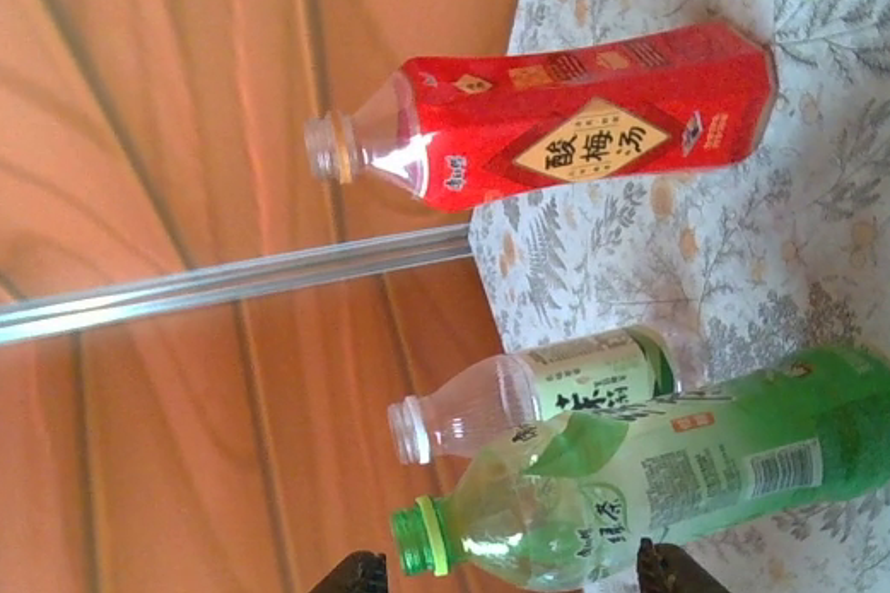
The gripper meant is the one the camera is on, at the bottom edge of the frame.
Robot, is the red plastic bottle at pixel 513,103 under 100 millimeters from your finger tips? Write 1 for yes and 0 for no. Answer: 0
